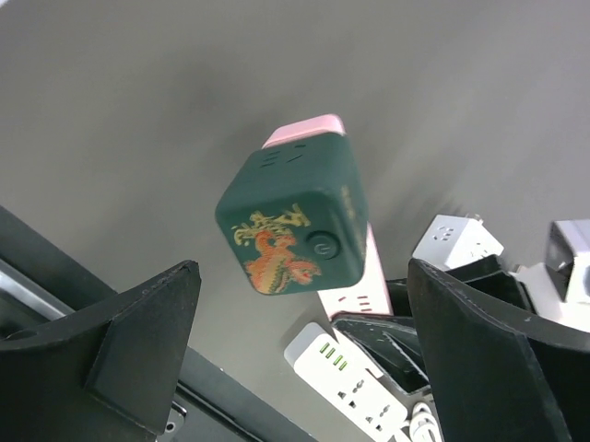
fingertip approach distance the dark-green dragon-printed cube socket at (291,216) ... 1.2 cm
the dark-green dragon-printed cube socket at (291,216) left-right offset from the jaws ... 0.4 cm to the left
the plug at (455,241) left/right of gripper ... right
